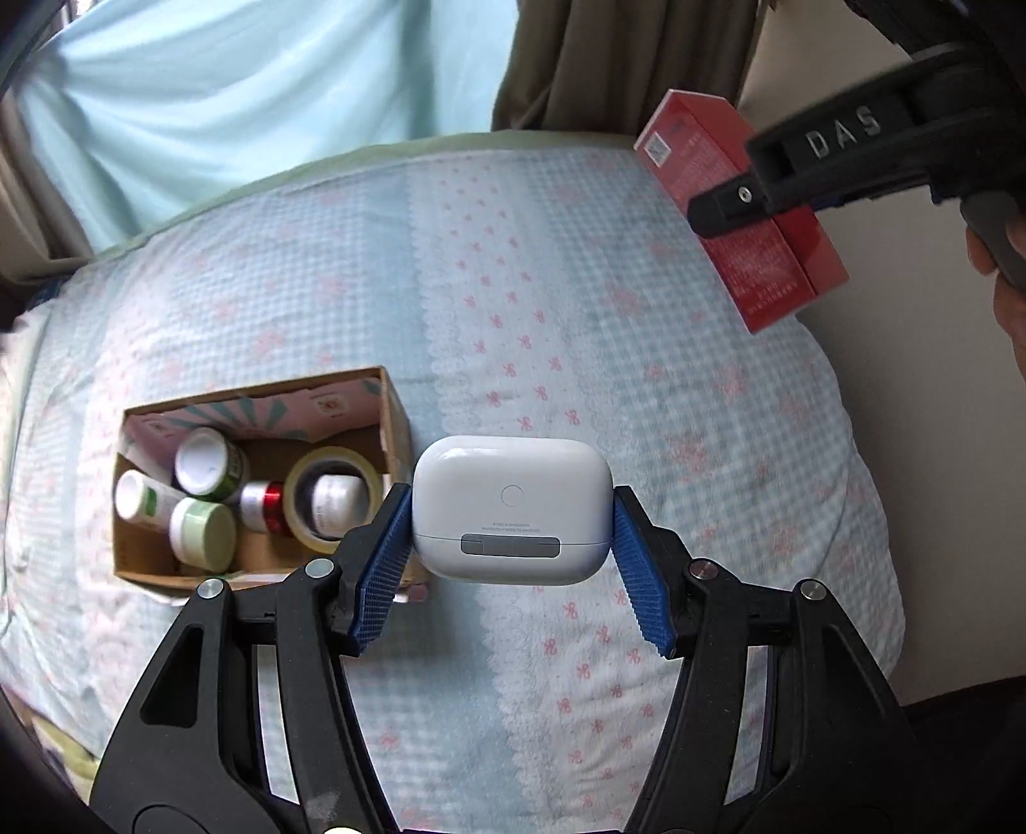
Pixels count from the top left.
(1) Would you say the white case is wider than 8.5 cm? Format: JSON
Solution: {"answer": false}
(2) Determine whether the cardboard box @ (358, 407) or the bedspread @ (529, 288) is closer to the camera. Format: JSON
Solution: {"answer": "cardboard box"}
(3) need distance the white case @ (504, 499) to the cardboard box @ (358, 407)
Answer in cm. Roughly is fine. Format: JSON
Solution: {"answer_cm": 26}
